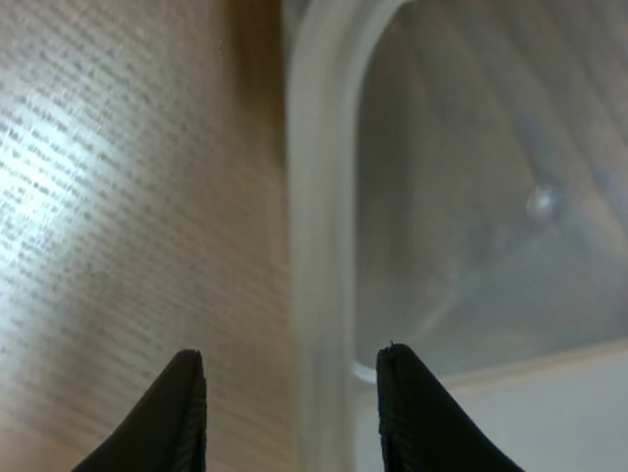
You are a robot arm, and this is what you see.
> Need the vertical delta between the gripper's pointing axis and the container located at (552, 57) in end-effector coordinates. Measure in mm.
40 mm up
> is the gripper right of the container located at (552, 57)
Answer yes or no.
no
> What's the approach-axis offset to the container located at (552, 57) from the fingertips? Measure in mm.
91 mm
